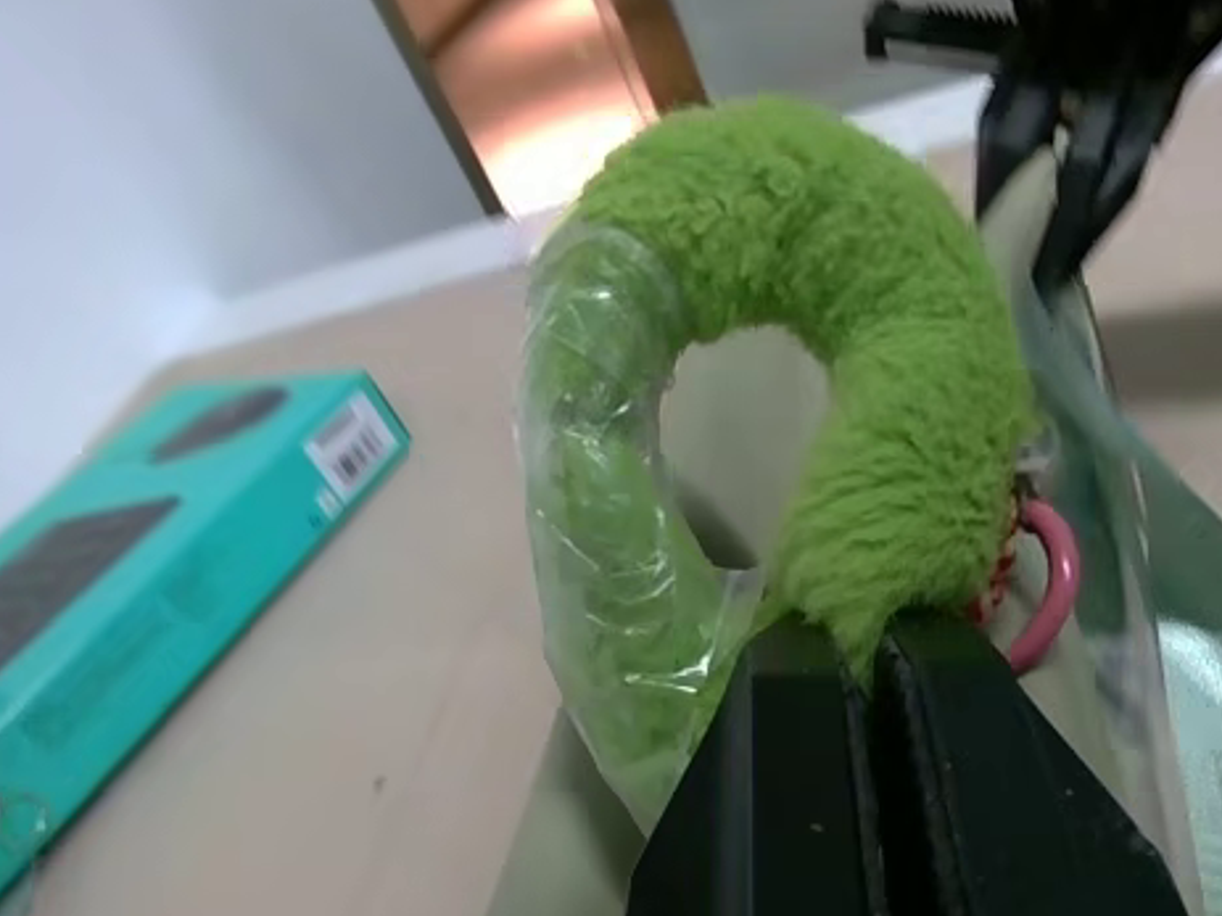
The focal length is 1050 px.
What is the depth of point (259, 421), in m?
0.495
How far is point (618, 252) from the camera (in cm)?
10.6
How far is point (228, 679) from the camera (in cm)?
43.0
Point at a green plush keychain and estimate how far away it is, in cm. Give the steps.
Location: (753, 212)
Opposite edges: (534, 558), (980, 246)
Apparent size = sqrt((980 - 534)^2 + (558 - 246)^2) = 544 px
Real size: about 5.6 cm
Depth = focal length * real size / apparent size = 1050 * 5.6 / 544 = 10.8 cm
